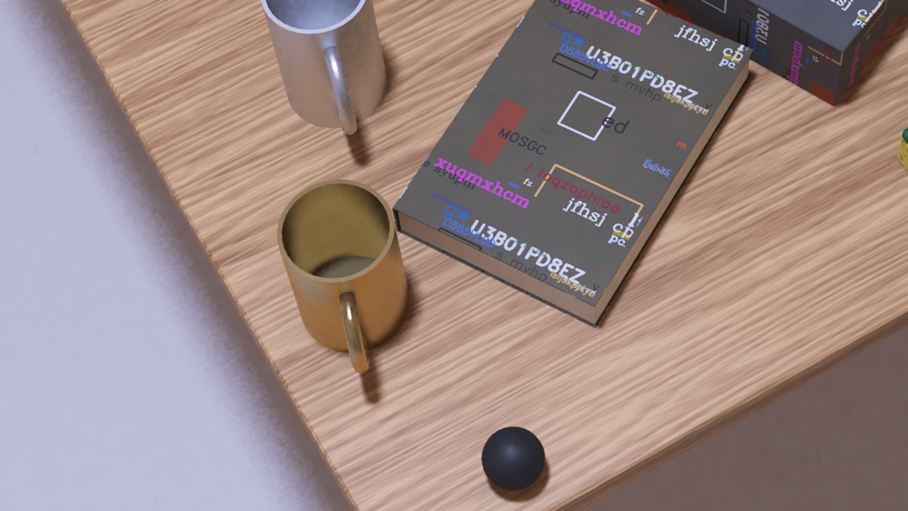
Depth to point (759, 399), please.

About 1.24 meters.

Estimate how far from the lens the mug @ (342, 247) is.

Maybe 1.29 meters.

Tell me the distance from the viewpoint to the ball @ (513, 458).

Roughly 1.18 meters.

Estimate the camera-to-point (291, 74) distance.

The camera is 1.31 meters from point (291, 74).

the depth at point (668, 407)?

Estimated at 1.23 meters.

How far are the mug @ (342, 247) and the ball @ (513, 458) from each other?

Best guess: 0.20 meters.

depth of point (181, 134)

About 1.36 meters from the camera.

